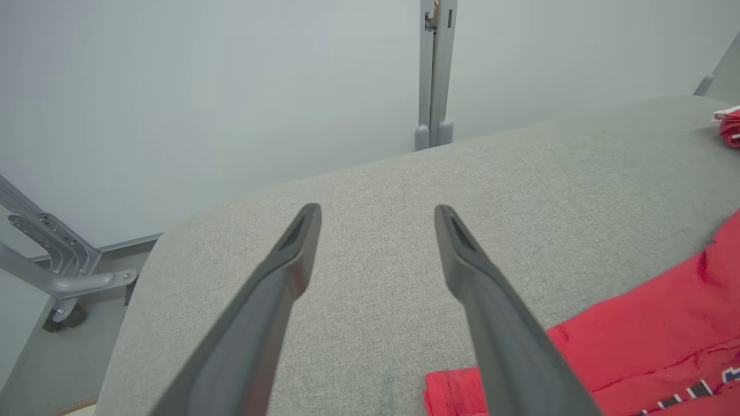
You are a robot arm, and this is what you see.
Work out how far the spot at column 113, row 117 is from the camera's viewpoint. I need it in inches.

~22 inches

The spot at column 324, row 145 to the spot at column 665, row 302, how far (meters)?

~0.67 meters

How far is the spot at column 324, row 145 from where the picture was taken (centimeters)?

~73 centimeters

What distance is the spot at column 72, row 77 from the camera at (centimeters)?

~50 centimeters

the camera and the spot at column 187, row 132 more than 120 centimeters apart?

No

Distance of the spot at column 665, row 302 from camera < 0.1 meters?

No

